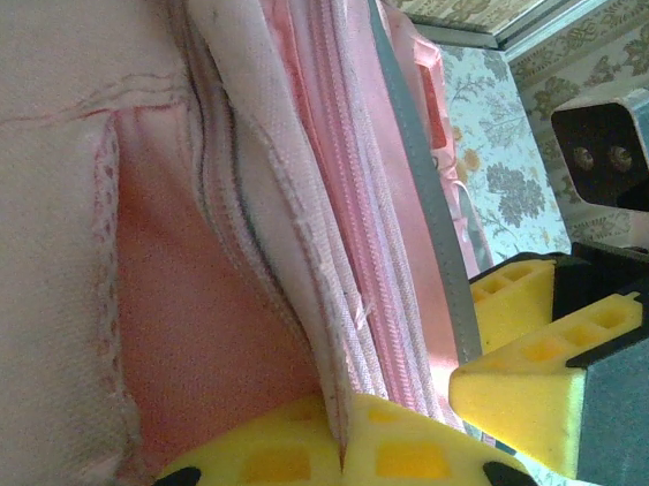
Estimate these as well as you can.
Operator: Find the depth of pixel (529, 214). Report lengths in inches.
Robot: Around 23.9 in.
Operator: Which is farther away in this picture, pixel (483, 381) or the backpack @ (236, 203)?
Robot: Probably pixel (483, 381).
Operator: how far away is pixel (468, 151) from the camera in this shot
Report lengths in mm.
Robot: Depth: 562 mm.
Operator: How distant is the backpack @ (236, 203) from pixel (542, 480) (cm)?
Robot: Approximately 56.1 cm.
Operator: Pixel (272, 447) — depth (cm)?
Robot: Around 7.1 cm.
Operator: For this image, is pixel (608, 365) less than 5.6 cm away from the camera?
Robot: no
